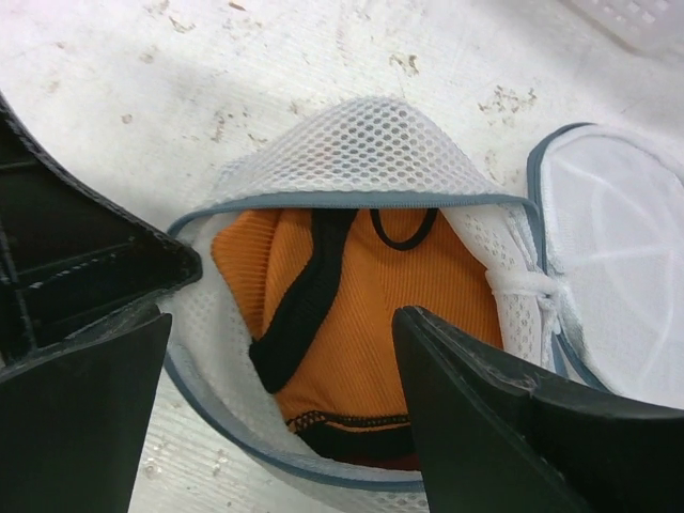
Along the line the hand is pointing, how far ahead of the fingertips does the white basket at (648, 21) lie? Use millimetres. No need to be exact. Tell me briefly.
About 209 millimetres along the axis.
The gripper needs to line up with the white basket; what side-to-side move does that take? Use millimetres. No need to be exact. Reply in plain English.
226 millimetres to the right to line up with the white basket.
